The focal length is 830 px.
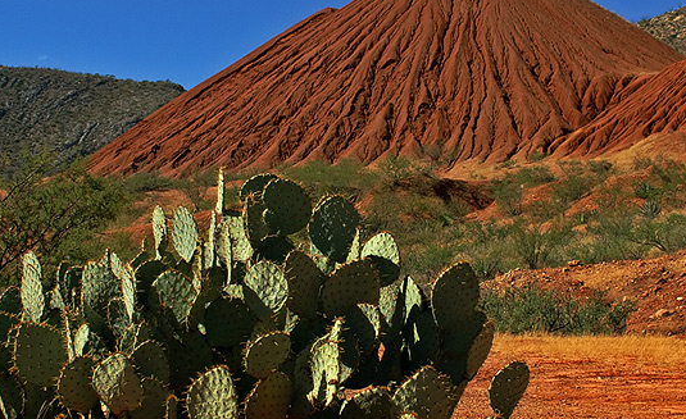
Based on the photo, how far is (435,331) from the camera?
5.54 meters

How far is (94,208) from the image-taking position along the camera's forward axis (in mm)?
12581

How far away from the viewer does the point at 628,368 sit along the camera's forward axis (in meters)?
10.1

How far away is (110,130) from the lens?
6519 cm

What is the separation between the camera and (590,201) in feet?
98.0

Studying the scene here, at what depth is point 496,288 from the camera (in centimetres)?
1610

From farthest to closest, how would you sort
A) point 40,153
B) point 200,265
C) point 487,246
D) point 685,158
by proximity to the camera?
point 685,158 > point 487,246 > point 40,153 > point 200,265

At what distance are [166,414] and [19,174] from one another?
8610 millimetres

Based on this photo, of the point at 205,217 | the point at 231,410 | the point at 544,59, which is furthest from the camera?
the point at 544,59

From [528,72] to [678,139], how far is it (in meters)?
14.5

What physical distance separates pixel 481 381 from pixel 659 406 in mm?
2611

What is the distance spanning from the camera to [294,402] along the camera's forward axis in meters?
4.92

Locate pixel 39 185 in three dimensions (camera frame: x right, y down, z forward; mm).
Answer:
(-4515, -365, 12689)

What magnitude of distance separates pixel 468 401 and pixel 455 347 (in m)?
3.30

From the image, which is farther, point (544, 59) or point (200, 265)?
point (544, 59)

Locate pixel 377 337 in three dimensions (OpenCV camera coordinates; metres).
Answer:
(0.23, 0.84, 5.44)

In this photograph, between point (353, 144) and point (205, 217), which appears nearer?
point (205, 217)

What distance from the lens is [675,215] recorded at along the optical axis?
67.3 ft

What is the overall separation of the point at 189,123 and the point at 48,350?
50.6 metres

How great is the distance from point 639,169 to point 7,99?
50.0 m

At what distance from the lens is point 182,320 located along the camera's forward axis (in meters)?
5.09

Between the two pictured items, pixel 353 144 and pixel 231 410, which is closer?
pixel 231 410

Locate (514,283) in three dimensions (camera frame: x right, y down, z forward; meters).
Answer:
(3.45, 1.49, 16.56)
